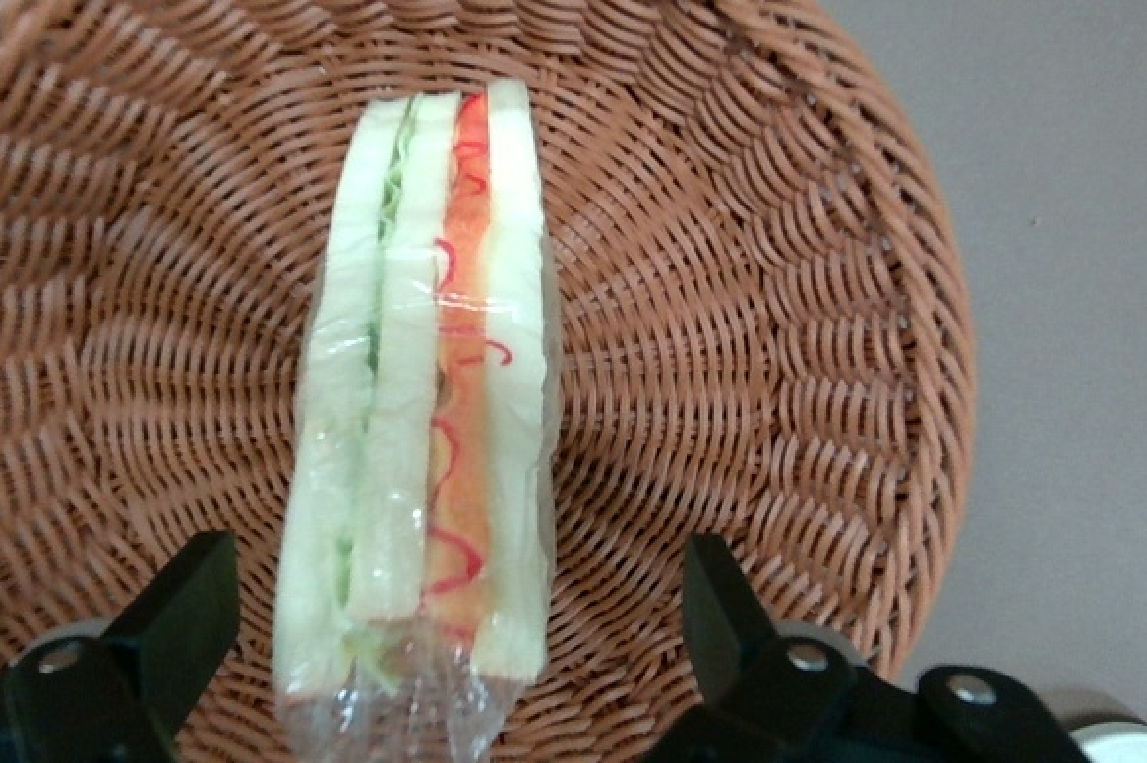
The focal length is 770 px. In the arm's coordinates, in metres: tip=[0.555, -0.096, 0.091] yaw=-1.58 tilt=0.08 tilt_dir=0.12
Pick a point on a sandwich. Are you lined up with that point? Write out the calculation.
Sandwich: pixel (423, 431)
Spot straight below the gripper: (466, 545)
Error right in the picture ≈ -0.005 m
Error up in the picture ≈ 0.029 m
Picture right, in the arm's axes = (cos(yaw), sin(yaw)) = (cos(-1.58), sin(-1.58)) = (-0.009, -1.000)
Picture up, in the arm's axes = (-sin(yaw), cos(yaw)) = (1.000, -0.009)
Move = error right · picture right + error up · picture up = -0.005 · (-0.009, -1.000) + 0.029 · (1.000, -0.009) = (0.029, 0.005) m
Goal = tip + move = (0.555, -0.096) + (0.029, 0.005) = (0.584, -0.091) m
Length of the move = √(0.029² + 0.005²) = 0.029 m
Lined up (within 0.02 m)? 0.029 ≥ 0.02, so no
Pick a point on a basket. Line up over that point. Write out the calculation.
Basket: pixel (754, 272)
Spot straight below the gripper: (466, 545)
Error right in the picture ≈ 0.084 m
Error up in the picture ≈ 0.054 m
Picture right, in the arm's axes = (cos(yaw), sin(yaw)) = (cos(-1.58), sin(-1.58)) = (-0.009, -1.000)
Picture up, in the arm's axes = (-sin(yaw), cos(yaw)) = (1.000, -0.009)
Move = error right · picture right + error up · picture up = 0.084 · (-0.009, -1.000) + 0.054 · (1.000, -0.009) = (0.053, -0.084) m
Goal = tip + move = (0.555, -0.096) + (0.053, -0.084) = (0.608, -0.180) m
Length of the move = √(0.053² + (-0.084)²) = 0.099 m
Lined up before moving (within 0.02 m)? 0.099 ≥ 0.02, so no
